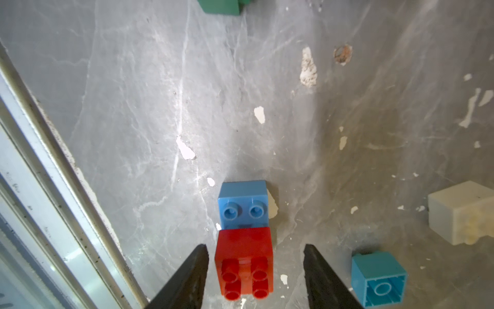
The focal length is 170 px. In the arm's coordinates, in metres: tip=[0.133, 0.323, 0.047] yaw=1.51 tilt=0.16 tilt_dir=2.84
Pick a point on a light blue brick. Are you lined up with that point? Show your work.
Light blue brick: pixel (242, 206)
Going straight down, the gripper lands at: (253, 247)
Offset right in the image: about -0.006 m
Offset up in the image: about 0.015 m
Image right, in the arm's axes = (cos(yaw), sin(yaw)) = (cos(1.51), sin(1.51)) = (0.061, 0.998)
Image up, in the arm's axes = (-sin(yaw), cos(yaw)) = (-0.998, 0.061)
Move = offset right * image right + offset up * image up = -0.006 * (0.061, 0.998) + 0.015 * (-0.998, 0.061) = (-0.015, -0.005) m
New position = tip + move = (0.133, 0.323) + (-0.015, -0.005) = (0.118, 0.318) m
Distance to move = sqrt((-0.015)^2 + (-0.005)^2) = 0.016 m
Lined up (within 0.02 m)? 0.016 < 0.02, so yes
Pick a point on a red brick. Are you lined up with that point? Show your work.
Red brick: pixel (245, 256)
Going straight down, the gripper lands at: (253, 247)
Offset right in the image: about -0.005 m
Offset up in the image: about -0.002 m
Image right, in the arm's axes = (cos(yaw), sin(yaw)) = (cos(1.51), sin(1.51)) = (0.061, 0.998)
Image up, in the arm's axes = (-sin(yaw), cos(yaw)) = (-0.998, 0.061)
Move = offset right * image right + offset up * image up = -0.005 * (0.061, 0.998) + (-0.002) * (-0.998, 0.061) = (0.002, -0.005) m
New position = tip + move = (0.133, 0.323) + (0.002, -0.005) = (0.135, 0.318) m
Distance to move = sqrt(0.002^2 + (-0.005)^2) = 0.005 m
Lined up (within 0.02 m)? 0.005 < 0.02, so yes
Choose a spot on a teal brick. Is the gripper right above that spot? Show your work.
Teal brick: pixel (380, 278)
Going straight down, the gripper lands at: (253, 247)
Offset right in the image: about 0.098 m
Offset up in the image: about -0.046 m
Image right, in the arm's axes = (cos(yaw), sin(yaw)) = (cos(1.51), sin(1.51)) = (0.061, 0.998)
Image up, in the arm's axes = (-sin(yaw), cos(yaw)) = (-0.998, 0.061)
Move = offset right * image right + offset up * image up = 0.098 * (0.061, 0.998) + (-0.046) * (-0.998, 0.061) = (0.052, 0.095) m
New position = tip + move = (0.133, 0.323) + (0.052, 0.095) = (0.185, 0.418) m
Distance to move = sqrt(0.052^2 + 0.095^2) = 0.108 m
Lined up (within 0.02 m)? 0.108 >= 0.02, so no
